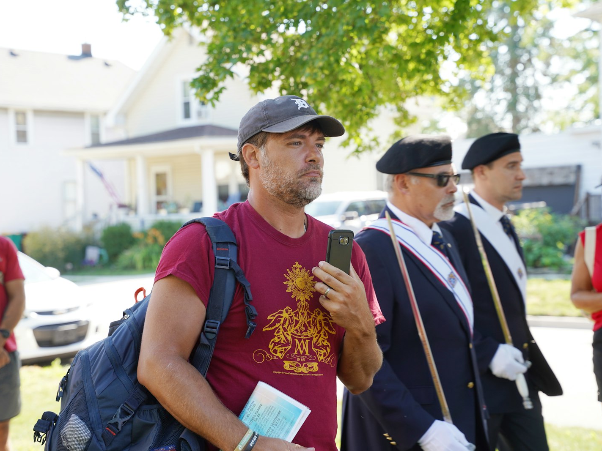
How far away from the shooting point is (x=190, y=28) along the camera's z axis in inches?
268

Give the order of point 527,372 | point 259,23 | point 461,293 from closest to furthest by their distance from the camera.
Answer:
point 461,293 < point 527,372 < point 259,23

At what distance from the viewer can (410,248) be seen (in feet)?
10.7

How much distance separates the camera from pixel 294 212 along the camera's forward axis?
2.36 meters

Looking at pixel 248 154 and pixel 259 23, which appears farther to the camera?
pixel 259 23

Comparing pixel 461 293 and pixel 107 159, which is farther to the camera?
pixel 107 159

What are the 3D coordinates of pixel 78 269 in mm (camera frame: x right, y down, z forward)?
(-7815, 1531, 21473)

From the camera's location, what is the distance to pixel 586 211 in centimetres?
1818

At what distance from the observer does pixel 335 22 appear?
463cm

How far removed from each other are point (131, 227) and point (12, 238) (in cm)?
540

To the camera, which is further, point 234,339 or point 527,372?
point 527,372

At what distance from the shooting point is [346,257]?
2.24 meters

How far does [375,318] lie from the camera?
260 centimetres

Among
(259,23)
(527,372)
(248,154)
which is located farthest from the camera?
(259,23)

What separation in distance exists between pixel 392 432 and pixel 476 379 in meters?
0.61

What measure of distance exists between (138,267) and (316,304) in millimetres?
18308

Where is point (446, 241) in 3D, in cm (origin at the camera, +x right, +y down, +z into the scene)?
(87, 10, 361)

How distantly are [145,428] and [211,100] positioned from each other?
395 cm

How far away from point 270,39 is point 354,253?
9.84 ft

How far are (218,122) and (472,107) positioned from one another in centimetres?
2723

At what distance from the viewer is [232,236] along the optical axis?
214cm

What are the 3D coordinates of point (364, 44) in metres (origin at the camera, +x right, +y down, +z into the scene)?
(0.58, -1.65, 5.52)

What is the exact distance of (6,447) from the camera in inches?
176
